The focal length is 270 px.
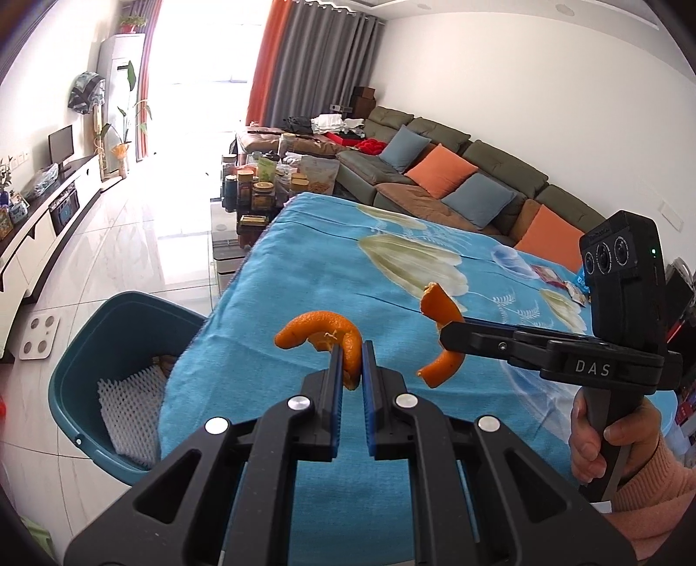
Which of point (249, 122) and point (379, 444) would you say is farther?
point (249, 122)

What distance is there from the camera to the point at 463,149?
1839 mm

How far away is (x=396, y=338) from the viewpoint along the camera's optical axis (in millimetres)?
227

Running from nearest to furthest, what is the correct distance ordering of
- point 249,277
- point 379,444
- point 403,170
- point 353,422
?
1. point 379,444
2. point 353,422
3. point 249,277
4. point 403,170

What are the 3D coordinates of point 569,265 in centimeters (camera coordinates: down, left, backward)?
(-8.3, -113.2, -105.0)

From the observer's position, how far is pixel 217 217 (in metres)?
0.928

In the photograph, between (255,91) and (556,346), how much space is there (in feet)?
11.852

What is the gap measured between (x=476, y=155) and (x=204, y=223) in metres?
2.012

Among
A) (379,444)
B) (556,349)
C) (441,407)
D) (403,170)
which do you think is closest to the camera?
(379,444)

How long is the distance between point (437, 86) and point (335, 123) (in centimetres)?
116.3

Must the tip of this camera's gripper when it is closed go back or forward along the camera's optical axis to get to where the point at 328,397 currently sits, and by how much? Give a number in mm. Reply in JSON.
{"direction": "back", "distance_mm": 48}

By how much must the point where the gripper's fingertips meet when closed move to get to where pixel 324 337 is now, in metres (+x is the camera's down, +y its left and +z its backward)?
(-0.007, 0.013, -0.001)

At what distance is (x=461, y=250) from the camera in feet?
1.357

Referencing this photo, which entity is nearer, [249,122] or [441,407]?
[441,407]

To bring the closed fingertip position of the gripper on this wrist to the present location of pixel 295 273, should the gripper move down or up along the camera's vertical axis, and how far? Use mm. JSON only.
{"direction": "up", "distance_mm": 42}

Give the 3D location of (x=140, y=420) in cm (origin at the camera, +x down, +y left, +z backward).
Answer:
(17.0, 25.7, -21.6)

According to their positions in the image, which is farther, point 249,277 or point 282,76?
point 282,76

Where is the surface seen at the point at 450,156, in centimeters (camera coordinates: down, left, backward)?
(-91.2, -71.8, -171.3)

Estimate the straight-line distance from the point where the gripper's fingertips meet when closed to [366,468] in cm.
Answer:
7.9

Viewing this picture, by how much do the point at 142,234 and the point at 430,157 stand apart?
2133mm

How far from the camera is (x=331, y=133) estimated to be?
2.481 metres

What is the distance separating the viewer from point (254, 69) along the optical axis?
7.606 ft

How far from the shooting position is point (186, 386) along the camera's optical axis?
143 millimetres

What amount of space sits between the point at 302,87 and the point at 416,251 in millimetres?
3481

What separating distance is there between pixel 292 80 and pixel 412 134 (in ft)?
6.243

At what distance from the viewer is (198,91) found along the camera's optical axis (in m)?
2.650

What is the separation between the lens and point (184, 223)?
1531 millimetres
